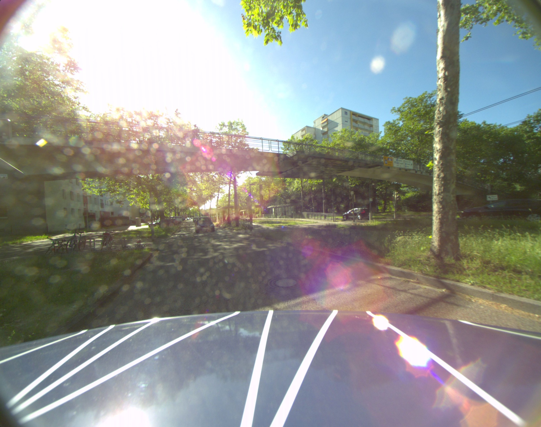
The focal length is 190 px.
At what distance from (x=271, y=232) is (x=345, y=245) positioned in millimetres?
8328

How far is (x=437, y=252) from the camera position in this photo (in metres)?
4.06

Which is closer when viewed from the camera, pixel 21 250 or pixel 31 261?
pixel 31 261

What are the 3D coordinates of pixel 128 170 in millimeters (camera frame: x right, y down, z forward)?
(-7758, -2418, 10289)

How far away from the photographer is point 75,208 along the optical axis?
31.4m

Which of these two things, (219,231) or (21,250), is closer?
(21,250)

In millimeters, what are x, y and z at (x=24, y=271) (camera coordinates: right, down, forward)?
(-7934, 1788, 6096)

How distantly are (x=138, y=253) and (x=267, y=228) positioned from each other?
12260 millimetres

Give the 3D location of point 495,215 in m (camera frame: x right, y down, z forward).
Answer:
(15.98, 0.01, 13.55)

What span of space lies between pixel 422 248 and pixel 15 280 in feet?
35.4

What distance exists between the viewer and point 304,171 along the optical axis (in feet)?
54.0

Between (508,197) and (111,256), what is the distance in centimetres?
5107

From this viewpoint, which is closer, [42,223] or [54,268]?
[54,268]

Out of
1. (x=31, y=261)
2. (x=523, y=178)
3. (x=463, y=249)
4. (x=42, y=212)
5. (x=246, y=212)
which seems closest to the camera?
(x=463, y=249)

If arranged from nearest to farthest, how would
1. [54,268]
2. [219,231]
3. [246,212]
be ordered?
[54,268] < [219,231] < [246,212]

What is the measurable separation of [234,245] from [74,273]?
598cm

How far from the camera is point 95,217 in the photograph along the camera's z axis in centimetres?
3682

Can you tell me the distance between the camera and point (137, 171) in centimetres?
1060

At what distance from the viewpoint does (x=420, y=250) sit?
498 centimetres

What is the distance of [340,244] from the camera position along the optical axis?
7922 millimetres

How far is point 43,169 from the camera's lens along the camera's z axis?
8573mm

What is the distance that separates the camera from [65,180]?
32.9 ft

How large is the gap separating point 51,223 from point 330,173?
35.2 metres
